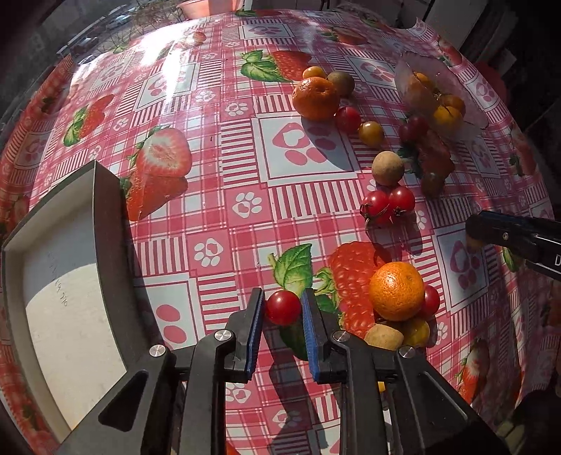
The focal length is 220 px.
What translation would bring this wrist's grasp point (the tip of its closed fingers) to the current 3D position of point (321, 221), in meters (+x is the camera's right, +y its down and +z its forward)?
(0.026, -0.047, 0.010)

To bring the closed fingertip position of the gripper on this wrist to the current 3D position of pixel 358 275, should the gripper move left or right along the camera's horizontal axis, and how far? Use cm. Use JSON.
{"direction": "right", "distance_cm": 4.9}

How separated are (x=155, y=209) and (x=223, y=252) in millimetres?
62

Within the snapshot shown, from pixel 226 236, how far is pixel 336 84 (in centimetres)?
16.7

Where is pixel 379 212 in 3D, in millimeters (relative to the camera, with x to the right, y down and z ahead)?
(61, -17, 127)

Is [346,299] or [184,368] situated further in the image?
[346,299]

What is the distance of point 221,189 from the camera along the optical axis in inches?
5.60

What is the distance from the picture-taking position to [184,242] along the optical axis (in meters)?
0.132

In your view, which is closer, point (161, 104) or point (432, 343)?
point (432, 343)

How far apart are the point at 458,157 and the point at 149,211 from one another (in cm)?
30.3

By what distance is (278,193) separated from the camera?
144 millimetres

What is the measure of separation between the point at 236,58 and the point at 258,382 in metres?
0.310

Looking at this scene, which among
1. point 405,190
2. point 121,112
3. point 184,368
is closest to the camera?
point 184,368

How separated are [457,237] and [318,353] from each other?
16.6cm

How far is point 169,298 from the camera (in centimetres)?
12.3

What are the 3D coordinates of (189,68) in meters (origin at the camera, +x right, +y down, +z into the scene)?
(-0.108, -0.199, 0.176)

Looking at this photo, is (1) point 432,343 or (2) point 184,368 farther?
(1) point 432,343

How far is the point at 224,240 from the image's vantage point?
0.134m

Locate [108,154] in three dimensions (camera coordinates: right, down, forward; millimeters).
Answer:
(-166, -81, 145)

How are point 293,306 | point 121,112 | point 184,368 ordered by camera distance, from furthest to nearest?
point 121,112
point 293,306
point 184,368

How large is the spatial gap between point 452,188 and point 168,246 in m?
0.249

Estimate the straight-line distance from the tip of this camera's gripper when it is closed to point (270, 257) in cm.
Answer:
2.5

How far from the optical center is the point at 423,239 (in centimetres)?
14.3

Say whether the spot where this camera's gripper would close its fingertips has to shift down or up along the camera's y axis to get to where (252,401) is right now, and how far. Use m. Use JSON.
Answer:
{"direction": "down", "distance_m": 0.071}

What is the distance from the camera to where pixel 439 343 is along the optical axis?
124 millimetres

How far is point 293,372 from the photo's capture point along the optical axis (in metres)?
0.117

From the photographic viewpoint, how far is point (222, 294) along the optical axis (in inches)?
4.97
